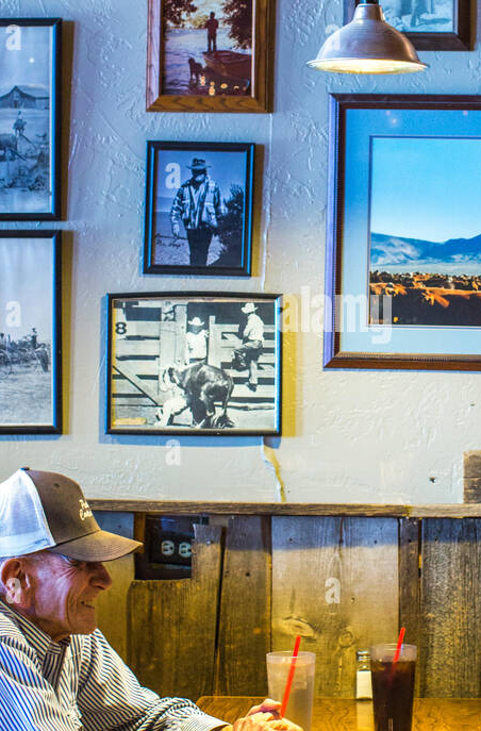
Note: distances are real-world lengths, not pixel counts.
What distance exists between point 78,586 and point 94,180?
1365mm

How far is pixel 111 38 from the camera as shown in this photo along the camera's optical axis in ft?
11.4

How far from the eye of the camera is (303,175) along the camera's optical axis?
11.2ft

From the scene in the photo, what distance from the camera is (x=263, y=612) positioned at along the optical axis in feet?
11.1

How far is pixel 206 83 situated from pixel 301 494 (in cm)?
114

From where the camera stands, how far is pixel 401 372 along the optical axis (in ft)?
11.1

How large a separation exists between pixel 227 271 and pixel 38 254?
52 cm

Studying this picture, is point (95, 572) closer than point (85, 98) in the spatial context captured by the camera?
Yes

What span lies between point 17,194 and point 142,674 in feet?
4.40

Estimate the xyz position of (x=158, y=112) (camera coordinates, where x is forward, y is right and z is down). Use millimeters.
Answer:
(3461, -222, -686)

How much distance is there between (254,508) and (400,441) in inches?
16.9

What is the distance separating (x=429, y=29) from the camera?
132 inches

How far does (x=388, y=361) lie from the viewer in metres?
3.37

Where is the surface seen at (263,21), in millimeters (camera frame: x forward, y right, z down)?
(3399, 62, -920)

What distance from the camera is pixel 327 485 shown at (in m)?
3.40

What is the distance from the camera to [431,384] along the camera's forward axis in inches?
133

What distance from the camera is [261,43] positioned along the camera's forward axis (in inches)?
134

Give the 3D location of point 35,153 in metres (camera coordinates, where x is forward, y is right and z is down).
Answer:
(3.50, -0.55, -0.58)

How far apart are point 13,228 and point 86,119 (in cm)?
36

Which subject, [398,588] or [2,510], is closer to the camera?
[2,510]

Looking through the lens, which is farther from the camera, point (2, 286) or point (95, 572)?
point (2, 286)
